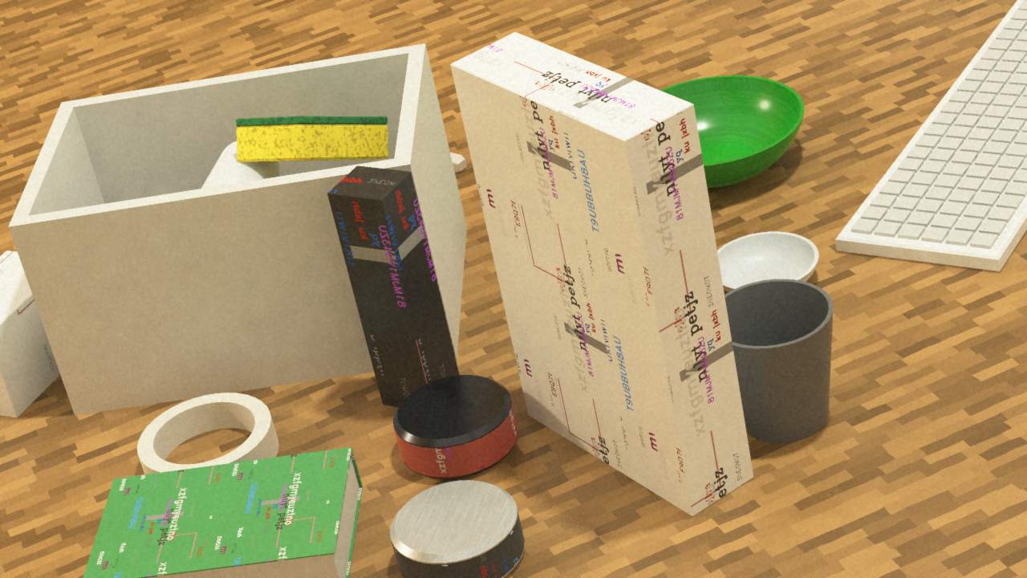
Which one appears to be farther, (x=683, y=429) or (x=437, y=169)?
(x=437, y=169)

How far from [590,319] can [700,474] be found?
0.124 m

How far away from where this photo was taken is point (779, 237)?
170.3 centimetres

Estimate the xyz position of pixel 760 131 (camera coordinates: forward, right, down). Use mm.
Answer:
(1871, 208, -133)

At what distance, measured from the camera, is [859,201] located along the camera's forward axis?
1.762 m

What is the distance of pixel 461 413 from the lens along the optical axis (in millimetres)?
1550

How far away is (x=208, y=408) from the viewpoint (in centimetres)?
164.5

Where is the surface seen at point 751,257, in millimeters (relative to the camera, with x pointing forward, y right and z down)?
(1706, 183, -24)

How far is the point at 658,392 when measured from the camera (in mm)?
1421

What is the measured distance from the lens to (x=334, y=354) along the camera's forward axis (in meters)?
1.675

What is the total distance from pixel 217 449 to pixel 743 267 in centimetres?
42.2

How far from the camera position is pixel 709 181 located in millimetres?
1785

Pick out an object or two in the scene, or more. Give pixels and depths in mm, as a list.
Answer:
- sponge (311, 138): 1647 mm

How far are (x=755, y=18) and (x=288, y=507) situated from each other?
804 millimetres

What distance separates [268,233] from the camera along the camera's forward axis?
63.80 inches

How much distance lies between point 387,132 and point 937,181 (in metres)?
0.437

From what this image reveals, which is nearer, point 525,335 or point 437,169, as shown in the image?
point 525,335

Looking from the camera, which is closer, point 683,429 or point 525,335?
point 683,429
